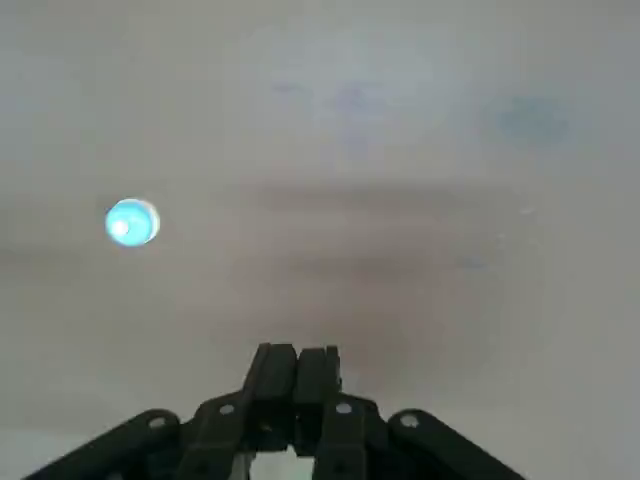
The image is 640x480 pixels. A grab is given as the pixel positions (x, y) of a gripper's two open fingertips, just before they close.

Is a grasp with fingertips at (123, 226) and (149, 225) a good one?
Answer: No

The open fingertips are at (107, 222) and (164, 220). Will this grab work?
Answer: Yes

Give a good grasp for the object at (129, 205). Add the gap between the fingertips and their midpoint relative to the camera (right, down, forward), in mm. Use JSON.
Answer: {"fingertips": [[131, 192], [137, 249]], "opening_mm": 80, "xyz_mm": [-254, -30, 520]}

